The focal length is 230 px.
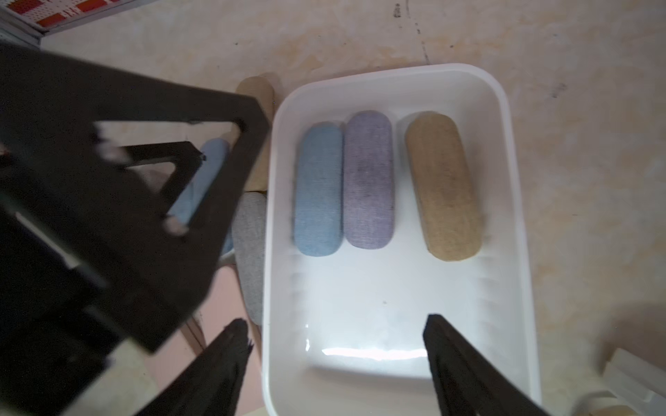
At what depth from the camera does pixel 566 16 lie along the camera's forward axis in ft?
1.008

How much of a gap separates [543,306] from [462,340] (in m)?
0.276

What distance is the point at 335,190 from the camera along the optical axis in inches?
11.39

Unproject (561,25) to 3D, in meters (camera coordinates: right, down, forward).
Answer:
(0.301, -0.222, 0.307)

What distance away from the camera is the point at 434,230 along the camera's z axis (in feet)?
0.869

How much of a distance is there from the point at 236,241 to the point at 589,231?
42.4 centimetres

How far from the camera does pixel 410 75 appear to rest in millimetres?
253

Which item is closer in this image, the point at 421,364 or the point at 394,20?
the point at 421,364

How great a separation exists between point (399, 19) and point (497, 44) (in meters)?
0.142

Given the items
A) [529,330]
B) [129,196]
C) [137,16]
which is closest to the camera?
[129,196]

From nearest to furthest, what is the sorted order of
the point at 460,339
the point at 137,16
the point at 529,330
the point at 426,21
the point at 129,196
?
the point at 129,196, the point at 460,339, the point at 529,330, the point at 426,21, the point at 137,16

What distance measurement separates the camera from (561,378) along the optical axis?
9.87 inches

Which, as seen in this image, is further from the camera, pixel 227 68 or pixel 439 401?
pixel 227 68

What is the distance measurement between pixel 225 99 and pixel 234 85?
0.370 metres

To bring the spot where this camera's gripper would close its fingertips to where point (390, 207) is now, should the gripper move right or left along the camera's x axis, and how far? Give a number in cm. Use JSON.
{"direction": "right", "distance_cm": 6.6}

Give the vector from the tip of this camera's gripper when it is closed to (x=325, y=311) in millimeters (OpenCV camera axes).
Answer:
(-11, 77, 207)

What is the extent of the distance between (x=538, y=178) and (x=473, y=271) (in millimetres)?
135

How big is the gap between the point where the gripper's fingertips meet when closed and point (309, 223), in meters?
0.194

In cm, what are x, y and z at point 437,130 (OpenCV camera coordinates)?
(12.2, -8.2, 27.5)

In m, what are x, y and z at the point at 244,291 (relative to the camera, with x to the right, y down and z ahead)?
(-0.113, 0.102, 0.297)

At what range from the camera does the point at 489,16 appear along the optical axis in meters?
0.328

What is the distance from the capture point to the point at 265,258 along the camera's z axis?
25.7 centimetres

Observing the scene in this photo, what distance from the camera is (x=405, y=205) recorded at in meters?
0.305

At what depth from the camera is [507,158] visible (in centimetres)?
22.8

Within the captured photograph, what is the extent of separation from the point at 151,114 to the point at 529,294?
28.3cm

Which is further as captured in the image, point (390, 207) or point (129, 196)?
point (390, 207)

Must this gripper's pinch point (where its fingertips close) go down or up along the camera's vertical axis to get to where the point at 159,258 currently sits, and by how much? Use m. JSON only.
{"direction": "up", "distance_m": 0.038}
